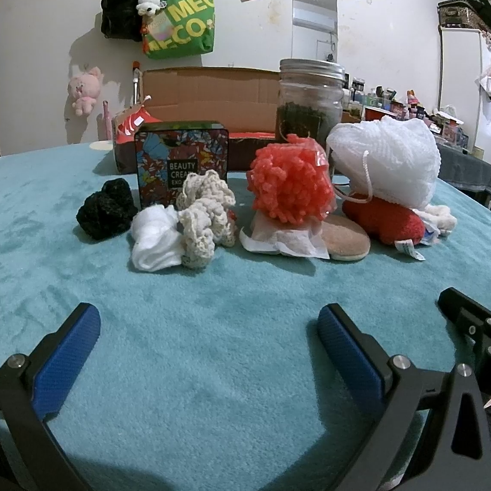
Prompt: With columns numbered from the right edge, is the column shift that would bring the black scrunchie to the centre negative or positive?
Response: negative

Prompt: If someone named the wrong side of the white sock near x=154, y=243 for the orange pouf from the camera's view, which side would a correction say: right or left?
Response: right

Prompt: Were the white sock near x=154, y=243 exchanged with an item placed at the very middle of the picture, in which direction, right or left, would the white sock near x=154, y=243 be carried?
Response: right

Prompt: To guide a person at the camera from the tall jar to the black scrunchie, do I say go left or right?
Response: left

